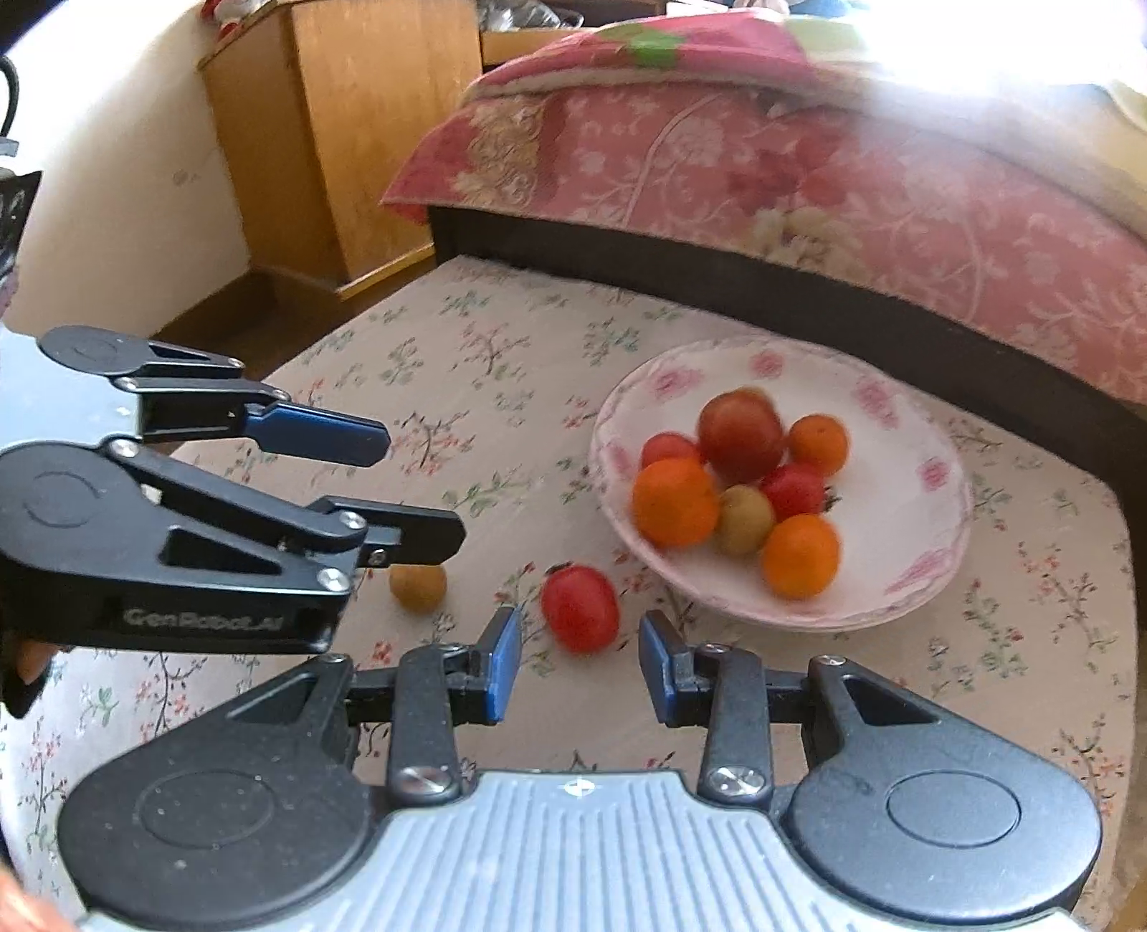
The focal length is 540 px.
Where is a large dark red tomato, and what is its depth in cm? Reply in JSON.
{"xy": [738, 425], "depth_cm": 23.0}
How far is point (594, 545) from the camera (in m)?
0.24
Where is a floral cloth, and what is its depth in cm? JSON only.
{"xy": [487, 367], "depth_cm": 34.2}
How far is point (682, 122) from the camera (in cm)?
30.1
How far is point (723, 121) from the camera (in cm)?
28.5
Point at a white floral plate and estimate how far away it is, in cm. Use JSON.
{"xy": [902, 515], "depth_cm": 22.3}
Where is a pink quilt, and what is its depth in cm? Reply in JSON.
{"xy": [687, 130], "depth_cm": 30.2}
